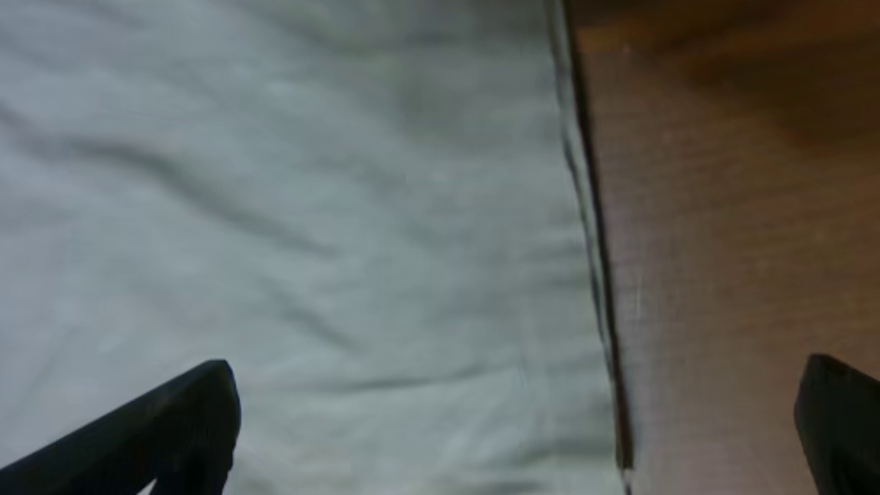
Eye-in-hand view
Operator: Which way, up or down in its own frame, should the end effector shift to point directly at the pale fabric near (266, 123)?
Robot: Up.
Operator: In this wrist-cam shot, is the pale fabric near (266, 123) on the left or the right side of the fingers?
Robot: Left.
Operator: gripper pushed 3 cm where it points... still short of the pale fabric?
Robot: Yes.
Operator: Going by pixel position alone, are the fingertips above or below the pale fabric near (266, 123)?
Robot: Below.
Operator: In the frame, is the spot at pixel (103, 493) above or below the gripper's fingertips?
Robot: Below.
